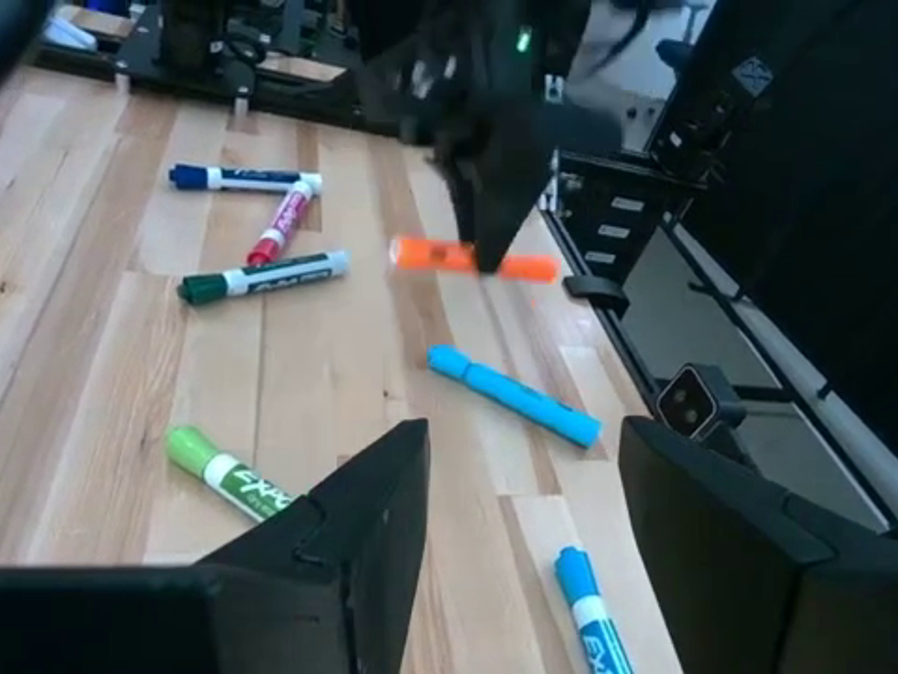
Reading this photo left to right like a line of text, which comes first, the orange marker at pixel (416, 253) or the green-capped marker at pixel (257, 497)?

The green-capped marker.

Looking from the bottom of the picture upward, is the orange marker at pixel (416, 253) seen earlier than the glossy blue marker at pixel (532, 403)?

No.

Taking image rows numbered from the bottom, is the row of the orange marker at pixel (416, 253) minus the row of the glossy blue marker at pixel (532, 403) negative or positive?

Positive.

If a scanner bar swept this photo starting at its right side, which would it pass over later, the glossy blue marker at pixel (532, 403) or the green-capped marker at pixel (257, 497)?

The green-capped marker.

